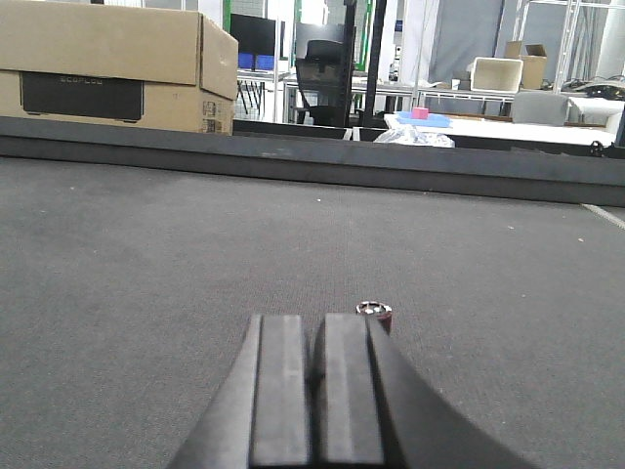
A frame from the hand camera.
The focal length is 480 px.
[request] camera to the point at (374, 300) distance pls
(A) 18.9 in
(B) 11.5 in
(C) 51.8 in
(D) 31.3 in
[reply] A
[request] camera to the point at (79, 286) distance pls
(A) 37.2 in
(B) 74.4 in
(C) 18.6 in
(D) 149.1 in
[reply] C
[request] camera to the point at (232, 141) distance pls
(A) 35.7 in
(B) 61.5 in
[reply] A
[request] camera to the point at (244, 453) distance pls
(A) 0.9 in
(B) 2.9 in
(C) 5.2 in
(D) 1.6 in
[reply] B
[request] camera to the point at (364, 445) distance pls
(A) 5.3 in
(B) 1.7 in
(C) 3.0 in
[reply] C
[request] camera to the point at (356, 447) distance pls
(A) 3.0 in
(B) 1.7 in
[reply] A
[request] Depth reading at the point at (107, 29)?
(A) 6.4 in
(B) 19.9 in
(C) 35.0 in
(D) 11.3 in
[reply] C
